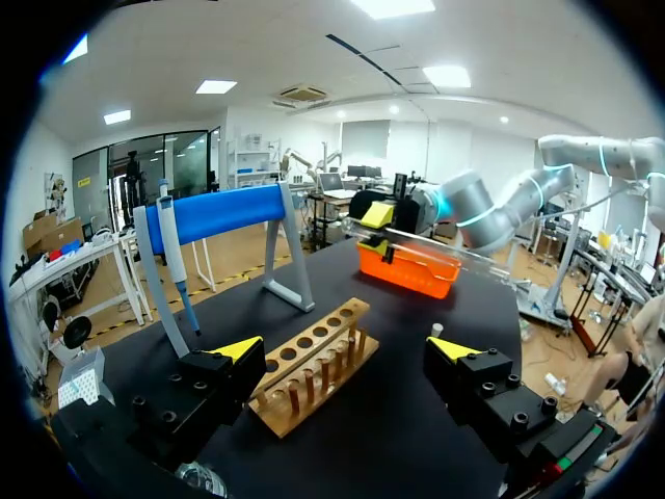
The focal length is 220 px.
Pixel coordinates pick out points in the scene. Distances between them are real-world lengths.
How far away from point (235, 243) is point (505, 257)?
4267mm

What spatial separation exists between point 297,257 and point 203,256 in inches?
109.66

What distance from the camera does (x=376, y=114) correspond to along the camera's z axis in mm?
4524

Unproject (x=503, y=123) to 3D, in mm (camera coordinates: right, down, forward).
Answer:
(3200, -2755, 2895)

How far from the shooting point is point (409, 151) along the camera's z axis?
4.931m

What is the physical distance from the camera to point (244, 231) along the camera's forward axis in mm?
3507

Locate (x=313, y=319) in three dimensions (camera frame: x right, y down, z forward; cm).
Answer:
(-6.5, 12.6, 45.5)

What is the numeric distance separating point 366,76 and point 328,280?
346.0 cm

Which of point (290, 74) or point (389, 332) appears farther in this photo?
point (290, 74)

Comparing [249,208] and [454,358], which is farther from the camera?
[249,208]

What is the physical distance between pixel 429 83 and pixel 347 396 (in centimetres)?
387.0

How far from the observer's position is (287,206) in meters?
0.416

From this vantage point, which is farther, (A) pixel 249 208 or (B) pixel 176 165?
(B) pixel 176 165

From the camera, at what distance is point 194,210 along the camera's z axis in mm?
277

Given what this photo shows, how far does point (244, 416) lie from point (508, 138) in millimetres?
5650

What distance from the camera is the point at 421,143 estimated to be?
4682 millimetres

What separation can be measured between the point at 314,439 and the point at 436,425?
17.2 centimetres

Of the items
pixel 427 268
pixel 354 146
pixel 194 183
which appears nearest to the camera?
pixel 427 268

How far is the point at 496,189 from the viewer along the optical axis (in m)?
3.889

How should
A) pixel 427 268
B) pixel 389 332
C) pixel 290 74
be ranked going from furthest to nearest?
1. pixel 290 74
2. pixel 427 268
3. pixel 389 332

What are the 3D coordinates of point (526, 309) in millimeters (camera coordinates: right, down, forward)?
(1733, 463, 1528)

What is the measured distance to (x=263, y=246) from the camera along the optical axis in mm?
2903

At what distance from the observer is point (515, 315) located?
46.3 cm
